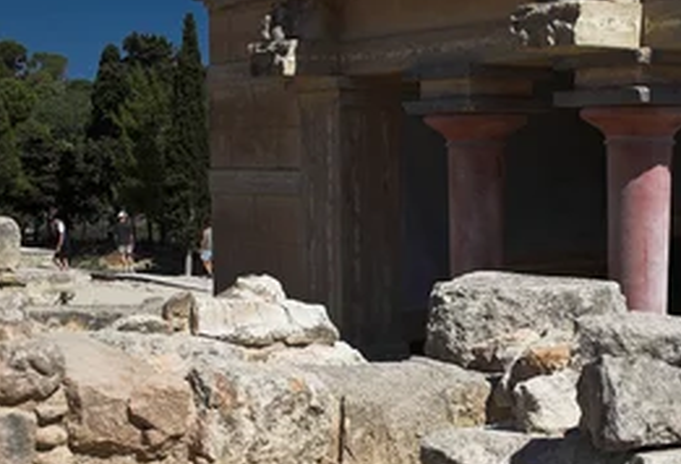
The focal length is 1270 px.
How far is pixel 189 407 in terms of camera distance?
5.41 meters

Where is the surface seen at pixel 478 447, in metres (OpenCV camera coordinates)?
(0.45, 0.70, 4.08)

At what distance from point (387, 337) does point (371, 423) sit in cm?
560

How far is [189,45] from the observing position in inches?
1153

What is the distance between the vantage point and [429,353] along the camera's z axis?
6.84 meters

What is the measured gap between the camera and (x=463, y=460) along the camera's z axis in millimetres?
4017

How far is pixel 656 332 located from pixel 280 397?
1.78 metres

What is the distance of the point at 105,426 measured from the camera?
5.23 meters

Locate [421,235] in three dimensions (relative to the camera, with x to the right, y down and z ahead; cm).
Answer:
(78, 4, 1228)

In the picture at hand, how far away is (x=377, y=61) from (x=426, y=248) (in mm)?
2410

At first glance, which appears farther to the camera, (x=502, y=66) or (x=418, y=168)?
(x=418, y=168)

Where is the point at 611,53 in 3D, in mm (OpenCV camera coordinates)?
(1744, -1151, 8118)

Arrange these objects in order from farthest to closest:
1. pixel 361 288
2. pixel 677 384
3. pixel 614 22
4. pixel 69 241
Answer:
pixel 69 241, pixel 361 288, pixel 614 22, pixel 677 384

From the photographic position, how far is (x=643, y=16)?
317 inches

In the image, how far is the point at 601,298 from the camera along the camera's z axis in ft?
22.3

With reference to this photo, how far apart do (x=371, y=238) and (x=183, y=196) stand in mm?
17913

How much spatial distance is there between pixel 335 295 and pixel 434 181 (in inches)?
73.3

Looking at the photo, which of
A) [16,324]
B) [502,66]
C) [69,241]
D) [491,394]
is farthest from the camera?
[69,241]

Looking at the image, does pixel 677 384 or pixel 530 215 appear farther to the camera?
pixel 530 215

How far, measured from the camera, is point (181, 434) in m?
5.40

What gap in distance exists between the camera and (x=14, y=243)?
643 cm

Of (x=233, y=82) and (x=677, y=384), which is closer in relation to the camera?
(x=677, y=384)

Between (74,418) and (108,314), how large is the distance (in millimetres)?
2068
